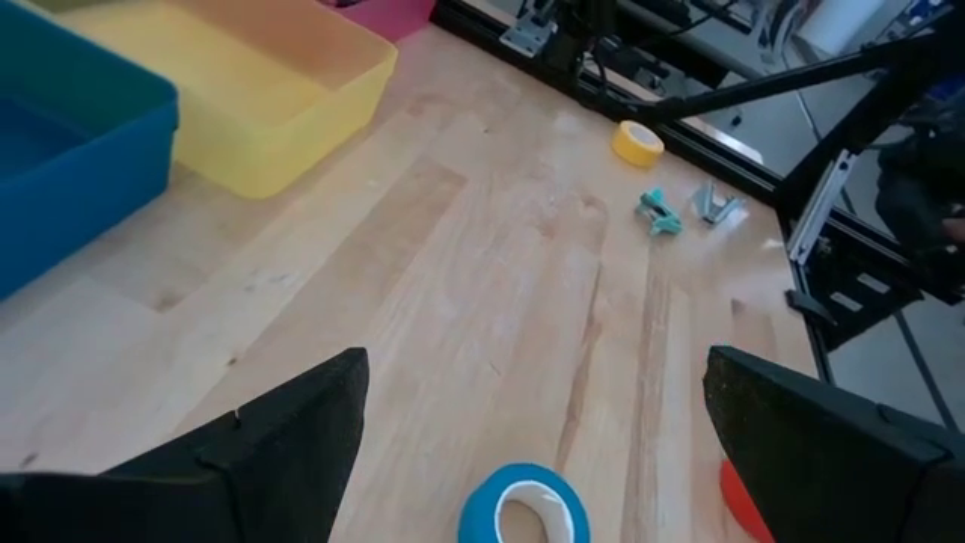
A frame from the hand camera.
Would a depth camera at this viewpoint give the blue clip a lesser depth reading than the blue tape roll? no
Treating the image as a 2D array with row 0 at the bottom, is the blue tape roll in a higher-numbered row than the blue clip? no
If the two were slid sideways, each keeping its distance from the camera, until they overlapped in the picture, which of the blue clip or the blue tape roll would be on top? the blue tape roll
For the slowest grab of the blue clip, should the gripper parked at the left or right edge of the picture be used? left
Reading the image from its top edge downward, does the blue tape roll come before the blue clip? no
